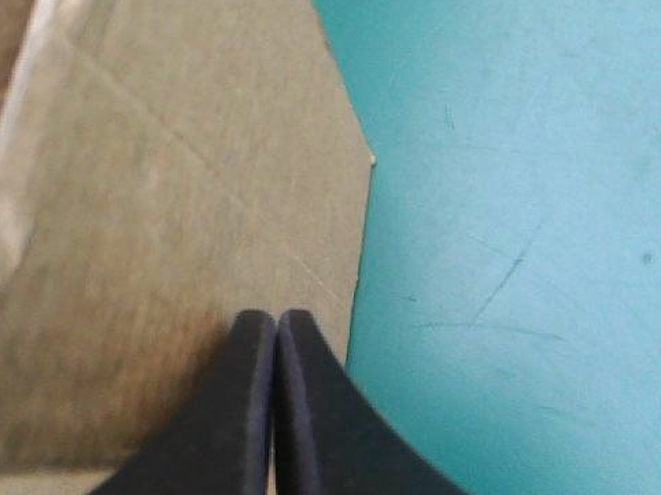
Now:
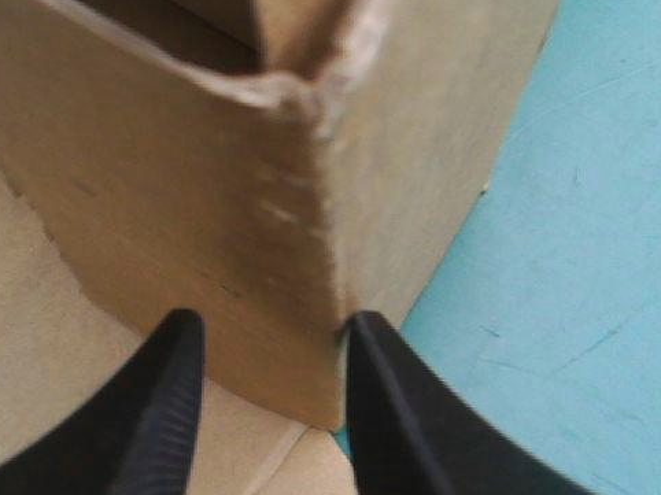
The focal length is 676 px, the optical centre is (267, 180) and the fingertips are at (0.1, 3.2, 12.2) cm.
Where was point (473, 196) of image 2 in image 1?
[365, 174]
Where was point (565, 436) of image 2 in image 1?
[499, 376]
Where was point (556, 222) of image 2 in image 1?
[440, 171]
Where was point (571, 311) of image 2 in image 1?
[474, 254]
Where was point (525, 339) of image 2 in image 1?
[440, 294]
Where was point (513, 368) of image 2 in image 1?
[435, 326]
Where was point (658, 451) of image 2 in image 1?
[588, 364]
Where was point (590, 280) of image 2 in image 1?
[484, 217]
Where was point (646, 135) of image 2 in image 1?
[503, 50]
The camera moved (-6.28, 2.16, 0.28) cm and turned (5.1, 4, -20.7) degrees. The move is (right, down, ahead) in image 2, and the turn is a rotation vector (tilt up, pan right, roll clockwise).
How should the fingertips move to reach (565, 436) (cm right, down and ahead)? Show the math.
Match in image 1: (499, 376)
Lens distortion: small
Without the rotation = (499, 376) rotated by (-5.1, -4, 20.7) degrees = (360, 501)
Parallax in x = 360 − 565 = -205 px
Pixels from centre = 360 − 267 = 93 px
Depth = (focal length × move right − pixels from centre × move ahead) / parallax = (676 × (-6.28) − 93 × 0.28) / (-205) = (-4245.28 − 26.04) / (-205) = -4271.32 / (-205) = 20.8 cm
Right of the camera ≈ 9.1 cm
Down from the camera ≈ 7.8 cm
Offset = (right, down, depth) − fingertips = (9.1, 7.8, 20.8) − (0.1, 3.2, 12.2) = (9.0, 4.6, 8.6) cm
Would closing now pinch that exact spot? no
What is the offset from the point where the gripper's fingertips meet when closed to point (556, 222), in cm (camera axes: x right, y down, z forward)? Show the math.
Match in image 1: (440, 171)
Lens distortion: small
Without the rotation = (440, 171) rotated by (-5.1, -4, 20.7) degrees = (374, 283)
Parallax in x = 374 − 556 = -182 px
Pixels from centre = 374 − 267 = 107 px
Depth = (focal length × move right − pixels from centre × move ahead) / parallax = (676 × (-6.28) − 107 × 0.28) / (-182) = (-4245.28 − 29.96) / (-182) = -4275.24 / (-182) = 23.5 cm
Right of the camera = (x − centre x) × depth / focal length = (556 − 267) × 23.5 / 676 = 10.0 cm
Down from the camera = (y − centre y) × depth / focal length = (222 − 180) × 23.5 / 676 = 1.5 cm
Offset = (right, down, depth) − fingertips = (10.0, 1.5, 23.5) − (0.1, 3.2, 12.2) = (9.9, -1.7, 11.3) cm
Would closing now pinch that exact spot? no
